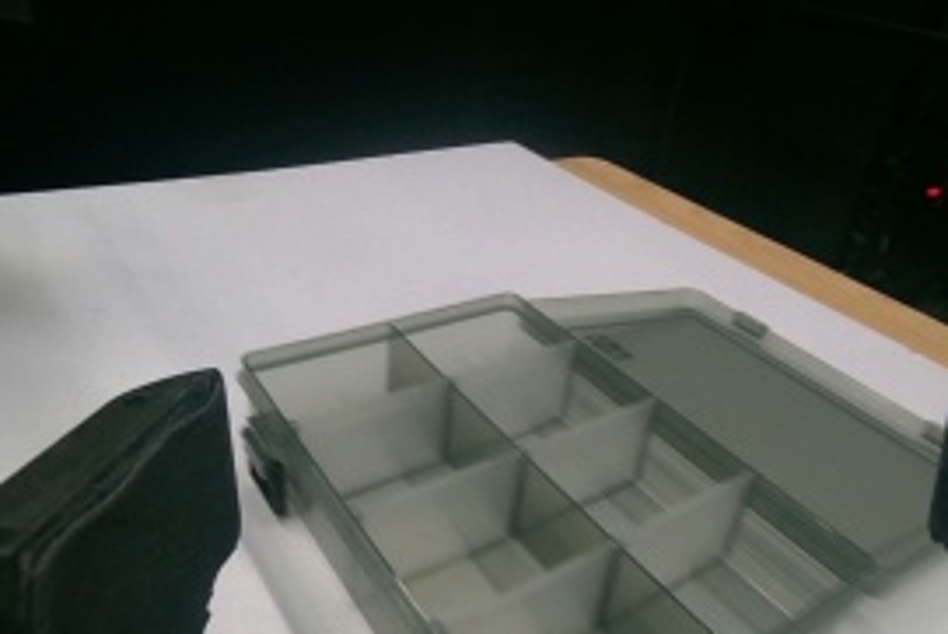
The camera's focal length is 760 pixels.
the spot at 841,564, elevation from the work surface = 3.6 cm
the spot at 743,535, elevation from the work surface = 1.7 cm
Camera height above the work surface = 20.7 cm
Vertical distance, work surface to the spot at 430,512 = 3.1 cm
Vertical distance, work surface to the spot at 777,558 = 1.8 cm
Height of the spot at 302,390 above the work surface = 2.0 cm
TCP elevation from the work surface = 14.3 cm
